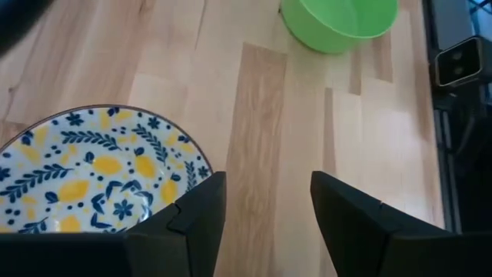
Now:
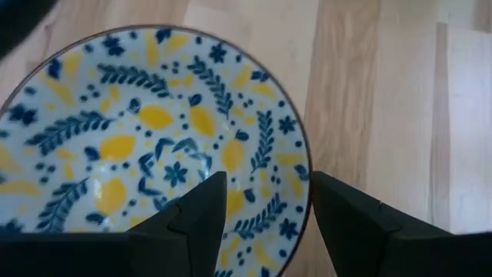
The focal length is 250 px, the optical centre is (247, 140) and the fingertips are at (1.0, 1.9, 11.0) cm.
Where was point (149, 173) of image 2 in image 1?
[101, 210]
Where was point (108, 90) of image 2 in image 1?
[67, 148]
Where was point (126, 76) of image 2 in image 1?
[83, 137]
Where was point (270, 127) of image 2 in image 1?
[193, 172]
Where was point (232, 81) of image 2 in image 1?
[165, 140]
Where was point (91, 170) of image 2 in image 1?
[50, 211]
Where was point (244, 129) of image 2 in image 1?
[176, 173]
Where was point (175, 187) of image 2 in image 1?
[123, 219]
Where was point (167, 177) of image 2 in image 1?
[116, 212]
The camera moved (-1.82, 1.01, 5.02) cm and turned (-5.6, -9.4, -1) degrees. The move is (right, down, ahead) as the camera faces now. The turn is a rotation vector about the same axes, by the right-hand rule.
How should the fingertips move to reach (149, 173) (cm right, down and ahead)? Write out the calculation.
In image 1: (101, 210)
Lens distortion: small
Corrected for the turn = (101, 210) rotated by (5.6, 9.4, 1) degrees = (153, 178)
Disparity in y = 178 - 173 = 5 px, too small to triangulate
Depth ≈ 12.3 cm
Right of the camera = (x - centre x) · depth / focal length = (149 - 247) · 12.3 / 250 = -4.8 cm
Down from the camera = (y - centre y) · depth / focal length = (173 - 140) · 12.3 / 250 = 1.6 cm
Offset = (right, down, depth) - fingertips = (-4.8, 1.6, 12.3) - (1.0, 1.9, 11.0) = (-5.8, -0.3, 1.3) cm
Between the fingers? no
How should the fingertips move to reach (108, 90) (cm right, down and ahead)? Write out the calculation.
In image 1: (67, 148)
Lens distortion: small
Corrected for the turn = (67, 148) rotated by (5.6, 9.4, 1) degrees = (123, 121)
Disparity in y = 121 - 90 = 31 px
Pixels from centre = 121 - 140 = -19 px
Depth = (focal length · move down - pixels from centre · move ahead) / disparity = (250 · 1.01 - (-19) · 5.02) / 31 = (252.5 - (-95.38)) / 31 = 347.88 / 31 = 11.2 cm
Right of the camera = (x - centre x) · depth / focal length = (108 - 247) · 11.2 / 250 = -6.2 cm
Down from the camera = (y - centre y) · depth / focal length = (90 - 140) · 11.2 / 250 = -2.2 cm
Offset = (right, down, depth) - fingertips = (-6.2, -2.2, 11.2) - (1.0, 1.9, 11.0) = (-7.2, -4.1, 0.2) cm
Between the fingers? no
